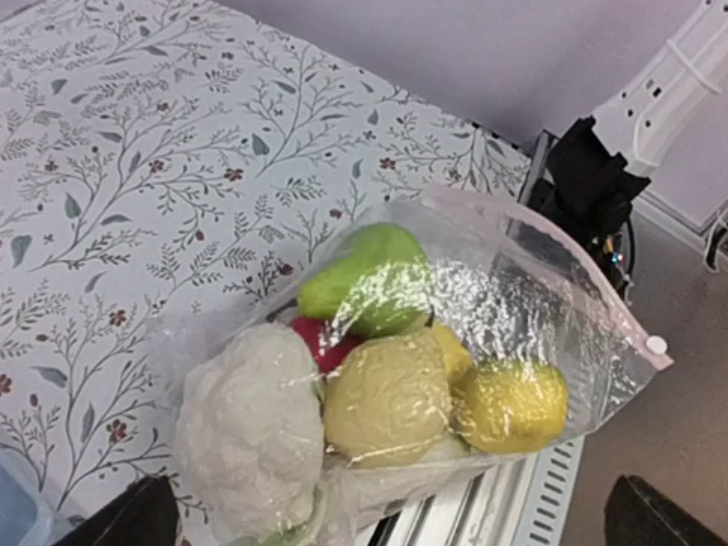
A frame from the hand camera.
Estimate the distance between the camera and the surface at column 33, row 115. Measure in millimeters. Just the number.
449
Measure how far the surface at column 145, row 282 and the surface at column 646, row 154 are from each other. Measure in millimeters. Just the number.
415
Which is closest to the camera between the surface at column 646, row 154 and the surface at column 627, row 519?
surface at column 627, row 519
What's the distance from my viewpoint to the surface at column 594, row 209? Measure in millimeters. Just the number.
410
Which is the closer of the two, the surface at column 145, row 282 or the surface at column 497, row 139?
surface at column 145, row 282
